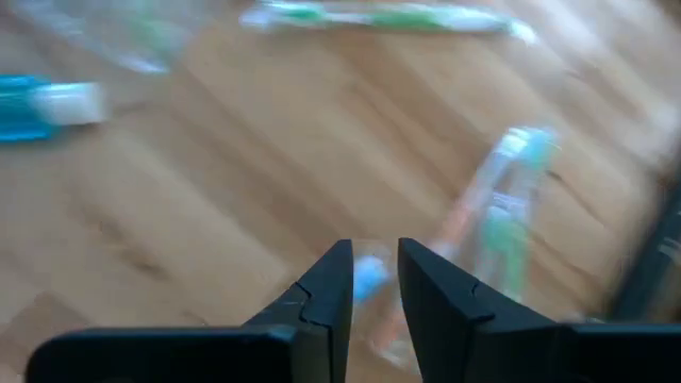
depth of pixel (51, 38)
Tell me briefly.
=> Along the camera's viewing axis, pixel (51, 38) is 19.9cm out.
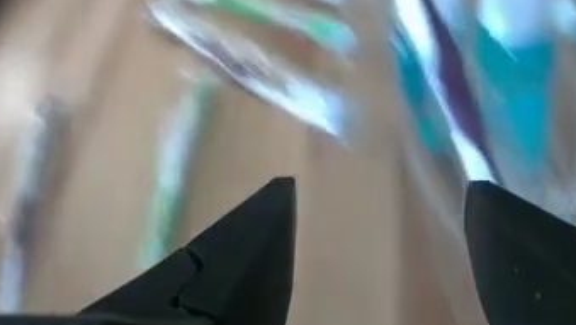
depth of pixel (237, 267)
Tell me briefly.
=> Along the camera's viewing axis, pixel (237, 267) is 7.1cm out.
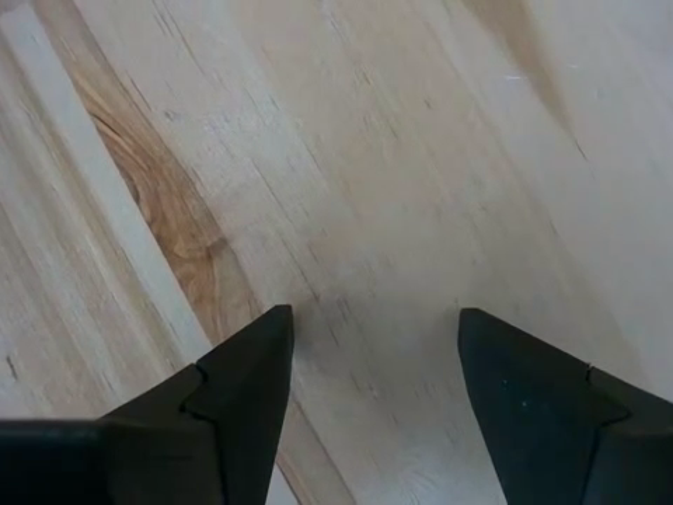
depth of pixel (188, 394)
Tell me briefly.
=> Along the camera's viewing axis, pixel (188, 394) is 6.4cm out.
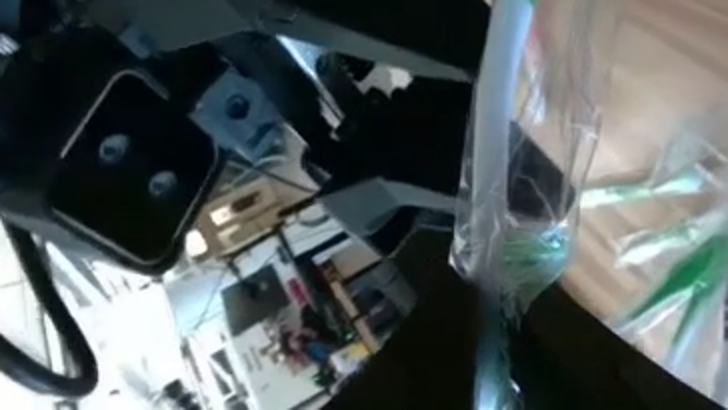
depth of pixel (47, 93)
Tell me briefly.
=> Along the camera's viewing axis, pixel (47, 93) is 17.9cm out.
